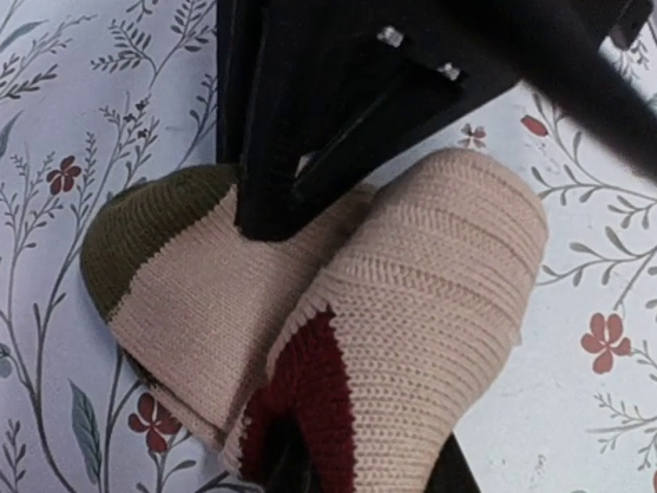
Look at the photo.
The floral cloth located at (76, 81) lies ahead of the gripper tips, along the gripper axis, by 9.9 cm.
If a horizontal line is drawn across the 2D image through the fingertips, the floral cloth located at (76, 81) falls above it.
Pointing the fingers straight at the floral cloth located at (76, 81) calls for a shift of 11.7 cm left and 6.2 cm up.
